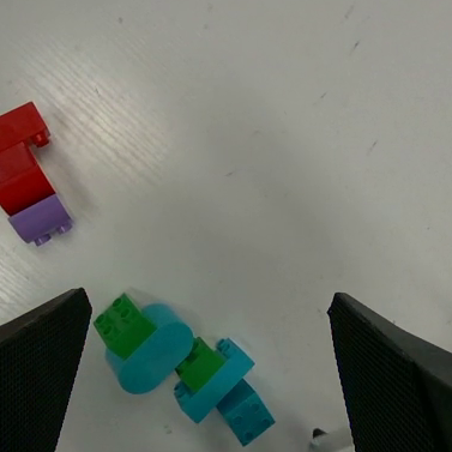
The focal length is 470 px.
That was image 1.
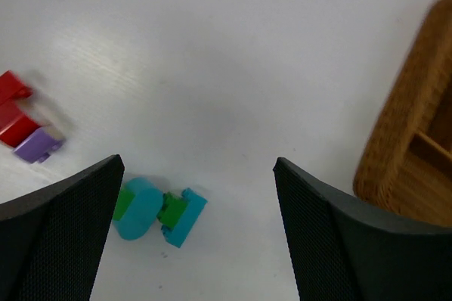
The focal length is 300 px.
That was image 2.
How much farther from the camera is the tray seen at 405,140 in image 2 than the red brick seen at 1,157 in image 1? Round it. 11cm.
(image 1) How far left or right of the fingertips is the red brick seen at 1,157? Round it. 13cm to the left.
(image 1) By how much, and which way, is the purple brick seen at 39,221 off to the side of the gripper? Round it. 11cm to the left.
